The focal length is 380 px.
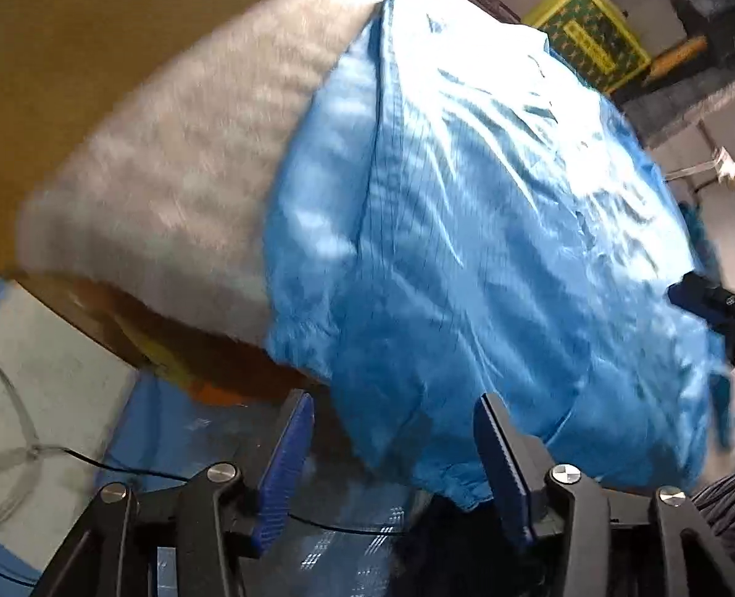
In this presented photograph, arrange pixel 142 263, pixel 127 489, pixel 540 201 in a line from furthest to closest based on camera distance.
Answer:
pixel 540 201 > pixel 142 263 > pixel 127 489

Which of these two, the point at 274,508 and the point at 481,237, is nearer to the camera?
the point at 274,508

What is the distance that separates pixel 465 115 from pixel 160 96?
22.6cm

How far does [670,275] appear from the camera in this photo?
40.2cm

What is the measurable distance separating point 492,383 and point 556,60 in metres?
0.578

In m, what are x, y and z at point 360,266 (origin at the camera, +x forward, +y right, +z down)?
(0.166, -0.003, -0.014)

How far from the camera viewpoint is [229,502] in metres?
0.068

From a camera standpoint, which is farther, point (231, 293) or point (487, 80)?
point (487, 80)

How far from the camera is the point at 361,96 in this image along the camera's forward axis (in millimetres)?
214

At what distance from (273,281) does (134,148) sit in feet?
0.346

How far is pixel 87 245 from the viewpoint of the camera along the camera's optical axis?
0.142m

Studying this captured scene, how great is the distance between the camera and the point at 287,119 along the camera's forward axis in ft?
0.666

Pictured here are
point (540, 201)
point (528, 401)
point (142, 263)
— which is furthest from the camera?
point (540, 201)

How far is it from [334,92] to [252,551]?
0.232 metres

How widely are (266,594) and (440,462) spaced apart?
0.331 meters

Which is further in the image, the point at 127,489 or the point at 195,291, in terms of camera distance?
the point at 195,291

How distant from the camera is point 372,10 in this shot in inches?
12.09

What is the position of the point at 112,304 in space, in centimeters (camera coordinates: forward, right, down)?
(20.3, -16.2, 0.3)

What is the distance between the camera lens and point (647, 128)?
2.732 ft

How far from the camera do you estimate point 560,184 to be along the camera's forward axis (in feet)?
0.982

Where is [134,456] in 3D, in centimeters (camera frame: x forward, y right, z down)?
(31.4, -24.3, 16.0)

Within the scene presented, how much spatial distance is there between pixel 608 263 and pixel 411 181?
231 mm

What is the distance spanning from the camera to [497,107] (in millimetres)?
311
